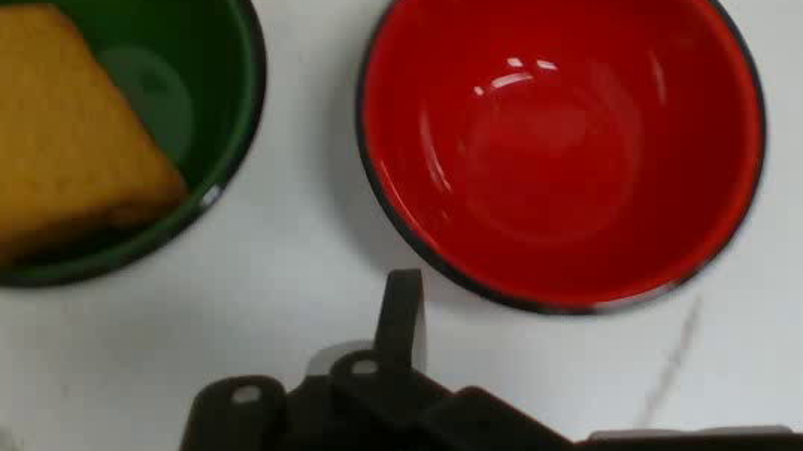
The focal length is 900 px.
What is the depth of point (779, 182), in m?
0.385
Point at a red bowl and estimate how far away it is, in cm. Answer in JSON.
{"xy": [563, 115], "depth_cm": 37.6}
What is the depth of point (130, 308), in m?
0.345
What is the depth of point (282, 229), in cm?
35.9
